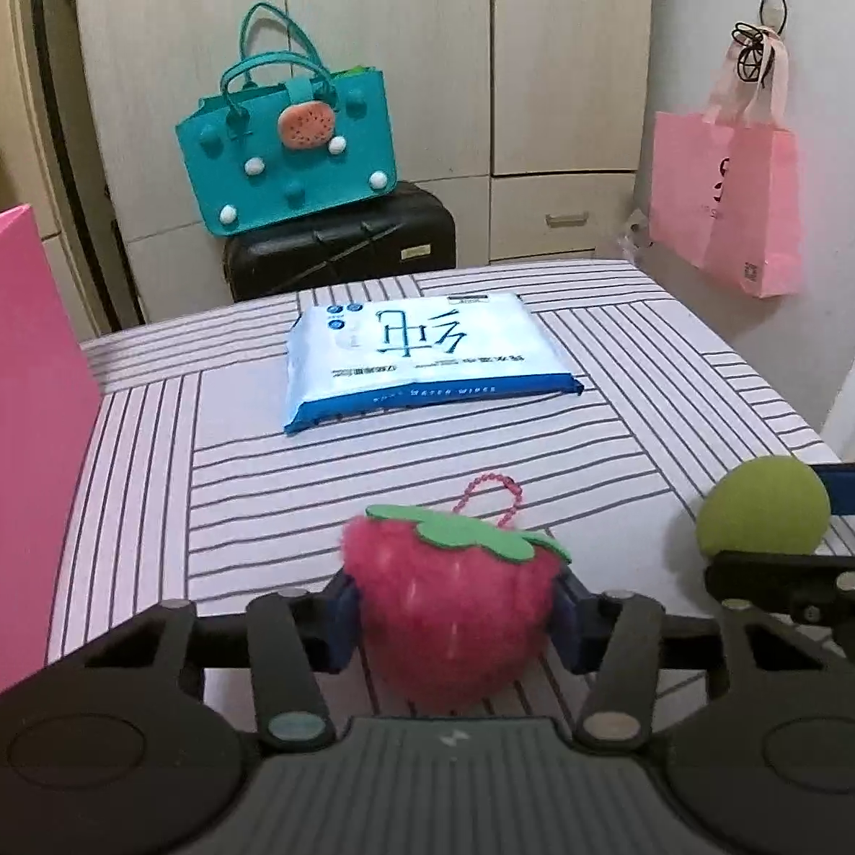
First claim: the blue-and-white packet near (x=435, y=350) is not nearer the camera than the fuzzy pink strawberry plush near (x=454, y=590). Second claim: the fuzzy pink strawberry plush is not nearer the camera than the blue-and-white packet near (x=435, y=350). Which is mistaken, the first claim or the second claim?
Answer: The second claim
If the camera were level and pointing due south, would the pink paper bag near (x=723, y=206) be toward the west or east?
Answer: West
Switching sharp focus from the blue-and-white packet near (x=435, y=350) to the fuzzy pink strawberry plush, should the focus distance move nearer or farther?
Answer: Nearer
